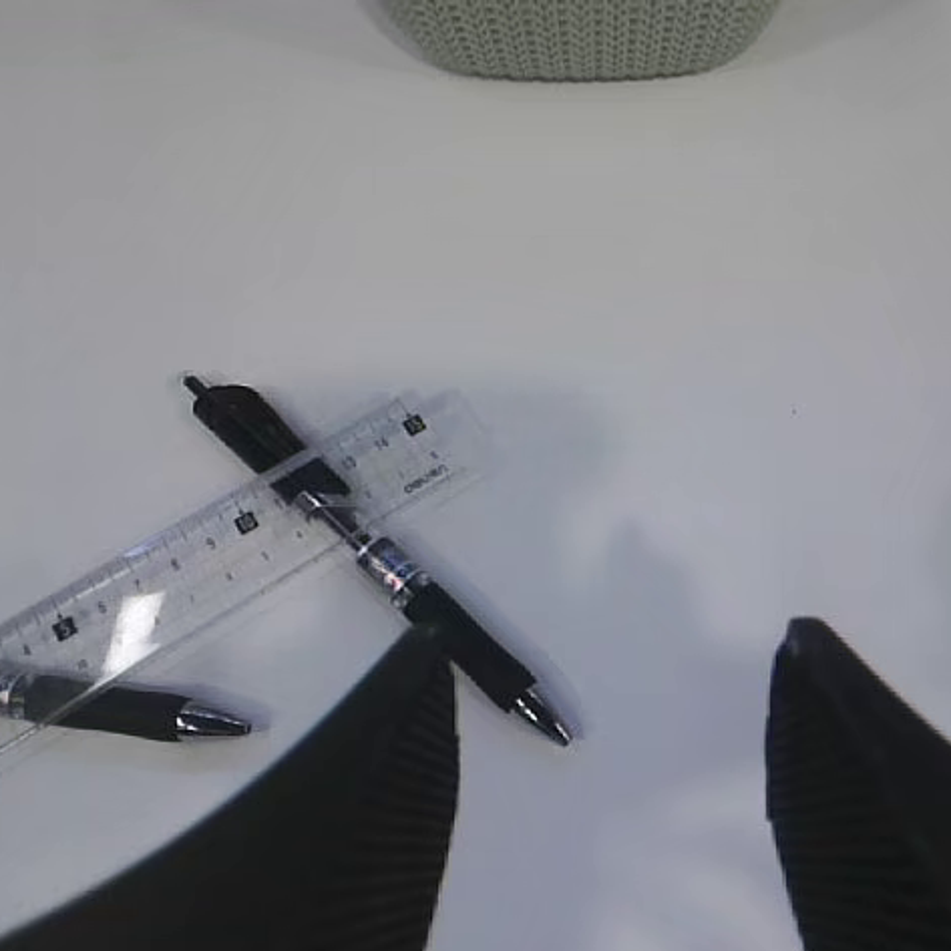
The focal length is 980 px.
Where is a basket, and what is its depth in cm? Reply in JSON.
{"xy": [572, 31], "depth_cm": 29.5}
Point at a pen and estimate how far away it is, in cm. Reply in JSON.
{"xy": [370, 563], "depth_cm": 25.6}
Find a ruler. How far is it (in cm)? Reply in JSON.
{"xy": [214, 543], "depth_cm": 25.7}
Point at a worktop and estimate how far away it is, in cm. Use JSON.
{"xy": [935, 300], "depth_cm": 29.4}
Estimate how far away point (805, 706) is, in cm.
10.1
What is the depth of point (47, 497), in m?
0.272
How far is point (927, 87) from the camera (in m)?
0.323
